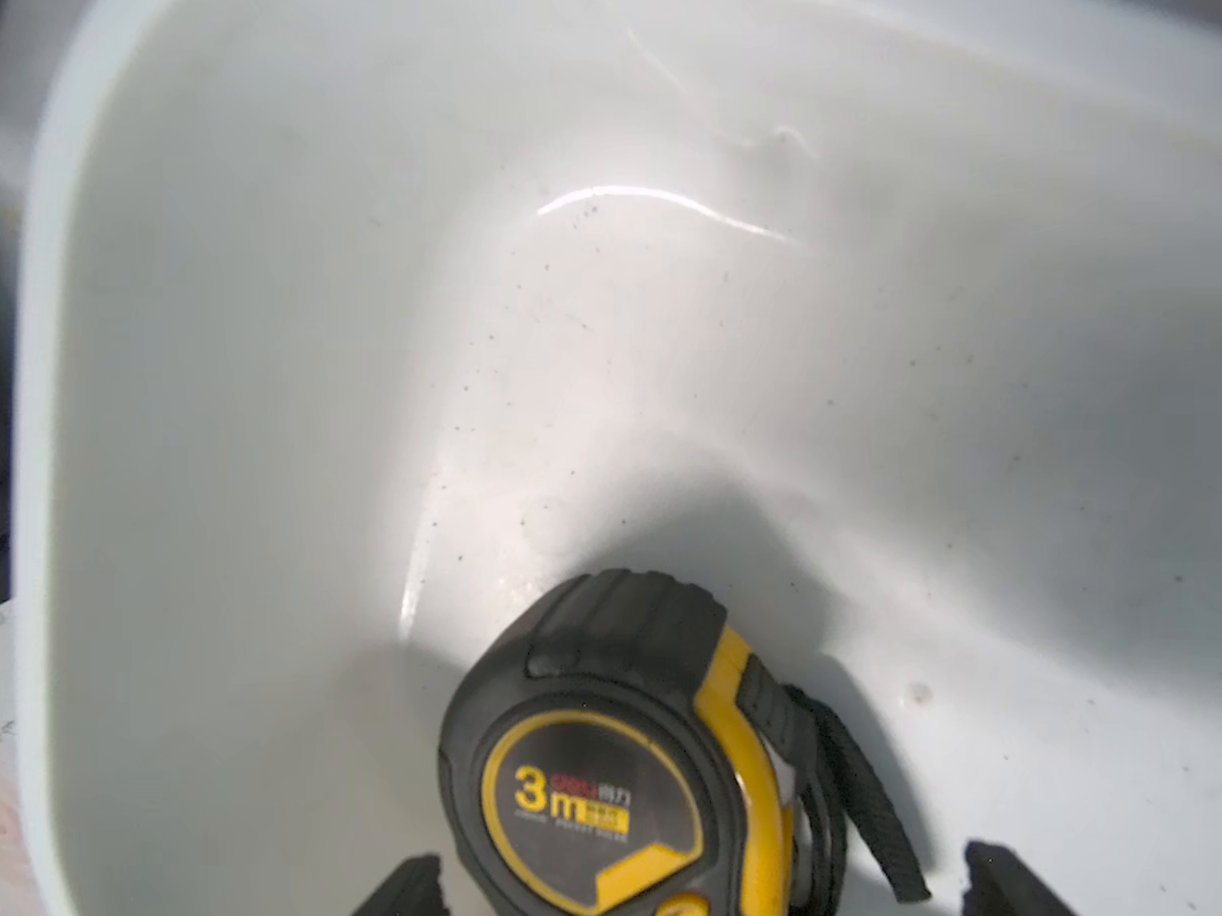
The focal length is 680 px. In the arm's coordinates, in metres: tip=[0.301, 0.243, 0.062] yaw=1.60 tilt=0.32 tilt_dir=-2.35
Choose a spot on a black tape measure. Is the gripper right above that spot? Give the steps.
Black tape measure: at (654, 786)
Going straight down, the gripper lands at: (701, 816)
Gap right in the picture ≈ -0.008 m
Gap up in the picture ≈ 0.003 m
Picture right, in the arm's axes = (cos(yaw), sin(yaw)) = (cos(1.60), sin(1.60)) = (-0.029, 1.000)
Picture up, in the arm's axes = (-sin(yaw), cos(yaw)) = (-1.000, -0.029)
Move = gap right × picture right + gap up × picture up = -0.008 × (-0.029, 1.000) + 0.003 × (-1.000, -0.029) = (-0.003, -0.008) m
Goal = tip + move = (0.301, 0.243) + (-0.003, -0.008) = (0.298, 0.235) m
Length of the move = √((-0.003)² + (-0.008)²) = 0.009 m
Lined up (within 0.02 m)? 0.009 < 0.02, so yes
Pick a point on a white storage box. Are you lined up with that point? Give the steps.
White storage box: at (607, 216)
Going straight down, the gripper lands at: (701, 816)
Gap right in the picture ≈ -0.023 m
Gap up in the picture ≈ 0.087 m
Picture right, in the arm's axes = (cos(yaw), sin(yaw)) = (cos(1.60), sin(1.60)) = (-0.029, 1.000)
Picture up, in the arm's axes = (-sin(yaw), cos(yaw)) = (-1.000, -0.029)
Move = gap right × picture right + gap up × picture up = -0.023 × (-0.029, 1.000) + 0.087 × (-1.000, -0.029) = (-0.086, -0.026) m
Goal = tip + move = (0.301, 0.243) + (-0.086, -0.026) = (0.215, 0.217) m
Length of the move = √((-0.086)² + (-0.026)²) = 0.090 m
Lined up (within 0.02 m)? 0.090 ≥ 0.02, so no
